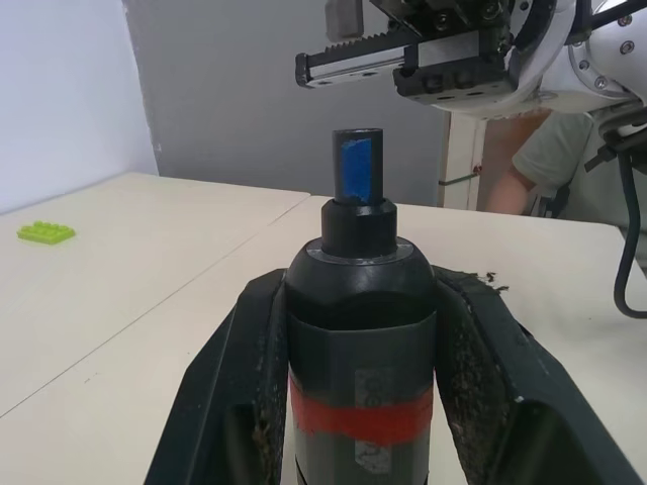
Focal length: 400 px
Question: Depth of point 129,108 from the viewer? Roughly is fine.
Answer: Around 75 centimeters.

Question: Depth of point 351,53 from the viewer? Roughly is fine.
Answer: Around 13 centimeters.

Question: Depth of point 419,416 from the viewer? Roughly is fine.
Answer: Around 8 centimeters.

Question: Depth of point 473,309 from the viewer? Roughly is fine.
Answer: Around 7 centimeters.

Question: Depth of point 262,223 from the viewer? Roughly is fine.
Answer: Around 51 centimeters.

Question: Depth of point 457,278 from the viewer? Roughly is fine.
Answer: Around 8 centimeters.

